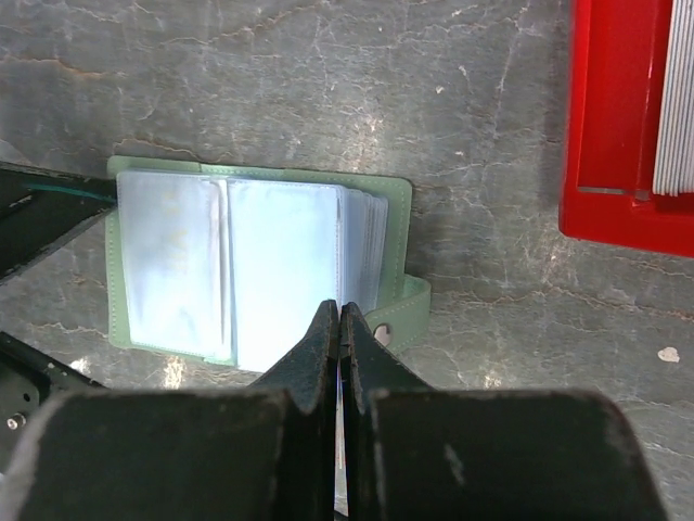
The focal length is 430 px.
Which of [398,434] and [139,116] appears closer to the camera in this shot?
[398,434]

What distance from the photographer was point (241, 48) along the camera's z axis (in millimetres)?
188

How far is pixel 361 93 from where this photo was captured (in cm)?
17.7

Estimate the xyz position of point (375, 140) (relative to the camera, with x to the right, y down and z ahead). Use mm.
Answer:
(13, -51, 179)

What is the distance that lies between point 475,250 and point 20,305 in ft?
0.94

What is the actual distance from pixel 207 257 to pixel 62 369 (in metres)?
0.16

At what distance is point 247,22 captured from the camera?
0.606 ft

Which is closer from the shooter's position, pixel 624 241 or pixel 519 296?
pixel 624 241

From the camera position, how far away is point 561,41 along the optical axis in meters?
0.15

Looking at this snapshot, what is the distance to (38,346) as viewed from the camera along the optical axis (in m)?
0.28

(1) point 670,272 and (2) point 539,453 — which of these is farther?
(1) point 670,272

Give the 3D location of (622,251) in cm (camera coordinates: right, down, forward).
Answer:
(10.5, -0.4, 16.0)

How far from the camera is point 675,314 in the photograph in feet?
0.52

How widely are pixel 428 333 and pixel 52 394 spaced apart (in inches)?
10.00

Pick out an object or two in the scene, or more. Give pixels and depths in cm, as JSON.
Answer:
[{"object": "red plastic bin", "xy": [618, 130], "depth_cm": 11.8}]

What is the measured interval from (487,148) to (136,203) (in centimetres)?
16.8

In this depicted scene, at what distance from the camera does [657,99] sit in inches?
4.26

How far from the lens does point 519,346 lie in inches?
7.10
